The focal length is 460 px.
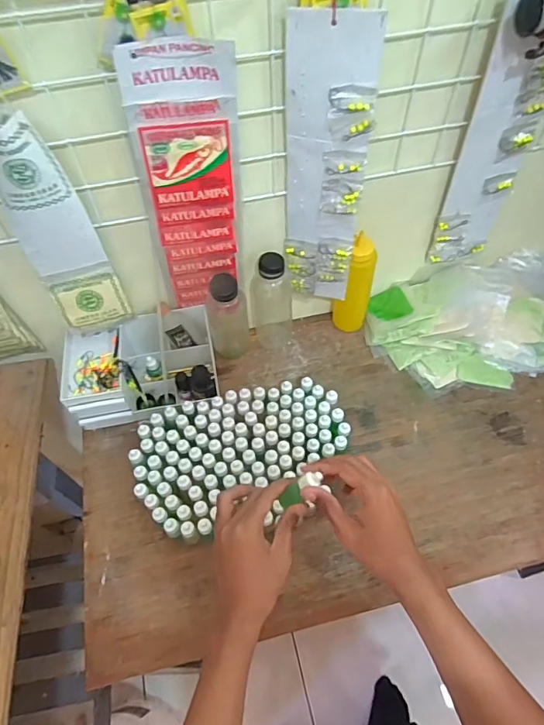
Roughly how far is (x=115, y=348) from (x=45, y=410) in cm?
38.5

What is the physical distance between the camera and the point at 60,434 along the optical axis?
1.02 metres

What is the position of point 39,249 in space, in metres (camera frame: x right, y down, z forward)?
(-0.294, -0.143, 0.584)

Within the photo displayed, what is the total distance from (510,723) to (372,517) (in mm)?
176

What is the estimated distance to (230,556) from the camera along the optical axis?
1.436ft

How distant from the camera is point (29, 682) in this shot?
85.8 cm

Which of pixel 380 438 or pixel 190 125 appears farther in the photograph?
pixel 380 438

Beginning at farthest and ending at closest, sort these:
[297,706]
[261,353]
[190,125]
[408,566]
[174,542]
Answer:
1. [297,706]
2. [261,353]
3. [174,542]
4. [190,125]
5. [408,566]

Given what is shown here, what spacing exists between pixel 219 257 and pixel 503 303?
1.588ft

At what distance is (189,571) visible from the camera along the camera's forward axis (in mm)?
639

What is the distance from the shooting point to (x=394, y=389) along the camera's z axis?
78.3 centimetres

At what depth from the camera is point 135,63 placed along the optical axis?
44.9 centimetres

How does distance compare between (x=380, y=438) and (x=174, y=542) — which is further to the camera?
(x=380, y=438)

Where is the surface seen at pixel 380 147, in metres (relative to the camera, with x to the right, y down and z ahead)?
(0.144, -0.285, 0.613)

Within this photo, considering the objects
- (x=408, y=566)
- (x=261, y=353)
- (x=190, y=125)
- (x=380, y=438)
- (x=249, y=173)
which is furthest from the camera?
(x=261, y=353)

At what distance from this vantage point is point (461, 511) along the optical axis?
67.3 cm

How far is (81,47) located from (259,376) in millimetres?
512

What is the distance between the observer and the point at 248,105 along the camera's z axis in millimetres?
534

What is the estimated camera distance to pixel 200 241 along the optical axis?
0.63 meters

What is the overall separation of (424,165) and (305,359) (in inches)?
14.03

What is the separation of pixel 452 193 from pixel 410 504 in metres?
0.47

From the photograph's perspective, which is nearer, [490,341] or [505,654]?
[490,341]

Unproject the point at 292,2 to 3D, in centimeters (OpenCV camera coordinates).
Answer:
(2.0, -35.3, 45.4)
